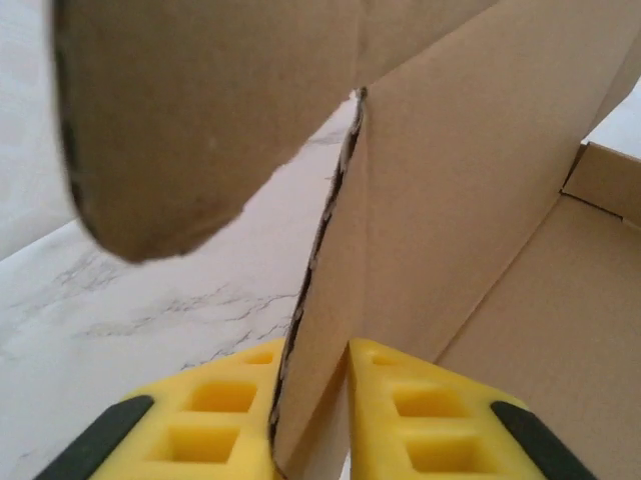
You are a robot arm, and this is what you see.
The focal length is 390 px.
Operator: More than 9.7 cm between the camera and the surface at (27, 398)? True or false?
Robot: true
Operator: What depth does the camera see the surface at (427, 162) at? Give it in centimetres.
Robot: Close to 9.5 cm.
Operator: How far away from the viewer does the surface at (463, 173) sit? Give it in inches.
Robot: Estimated at 4.7 in.
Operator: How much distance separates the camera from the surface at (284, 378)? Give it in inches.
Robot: 2.6 in from the camera.
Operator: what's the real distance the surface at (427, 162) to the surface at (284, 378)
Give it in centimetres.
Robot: Approximately 6.1 cm.
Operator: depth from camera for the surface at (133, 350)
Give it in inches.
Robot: Roughly 10.2 in.
